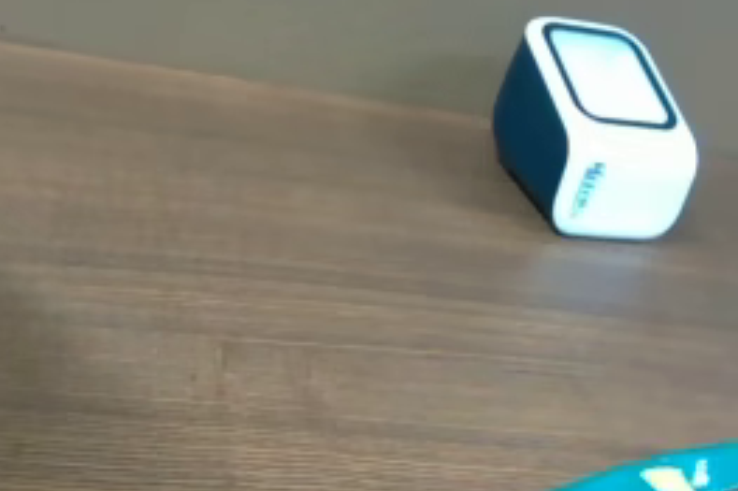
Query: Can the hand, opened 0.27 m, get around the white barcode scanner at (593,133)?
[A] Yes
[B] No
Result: A
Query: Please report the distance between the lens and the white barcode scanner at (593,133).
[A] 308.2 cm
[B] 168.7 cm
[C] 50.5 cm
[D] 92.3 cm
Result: C
